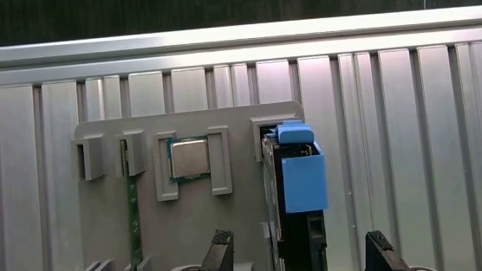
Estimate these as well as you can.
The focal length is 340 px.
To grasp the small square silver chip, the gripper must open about 1.2 in.
